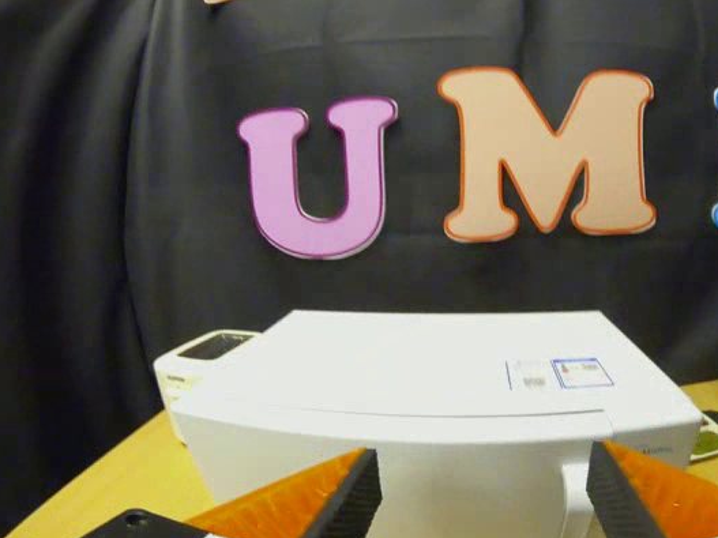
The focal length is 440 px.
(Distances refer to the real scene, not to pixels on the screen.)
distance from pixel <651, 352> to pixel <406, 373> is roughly 55.3 centimetres
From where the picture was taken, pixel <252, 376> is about 35.2 centimetres away.
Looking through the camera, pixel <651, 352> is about 62.5 centimetres away.
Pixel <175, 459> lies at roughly 55.6 centimetres from the camera.
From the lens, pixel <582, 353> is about 33.6 centimetres away.
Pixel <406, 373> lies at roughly 33.8 centimetres from the camera.
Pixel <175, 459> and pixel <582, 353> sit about 57.9 centimetres from each other.
